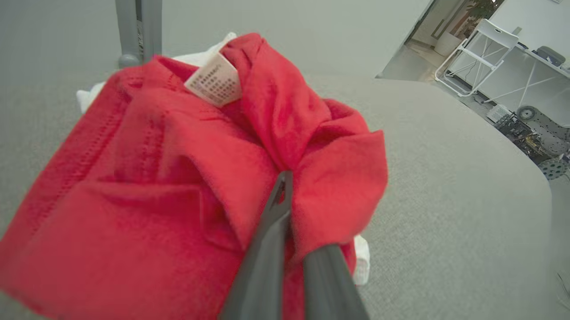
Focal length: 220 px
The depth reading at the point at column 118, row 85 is 11.4 centimetres.
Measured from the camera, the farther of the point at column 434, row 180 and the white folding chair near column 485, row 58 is the white folding chair near column 485, row 58.
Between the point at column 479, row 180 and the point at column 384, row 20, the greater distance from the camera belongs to the point at column 384, row 20.
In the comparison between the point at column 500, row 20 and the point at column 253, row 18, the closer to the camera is the point at column 253, row 18.
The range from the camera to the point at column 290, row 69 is 12.4 centimetres.
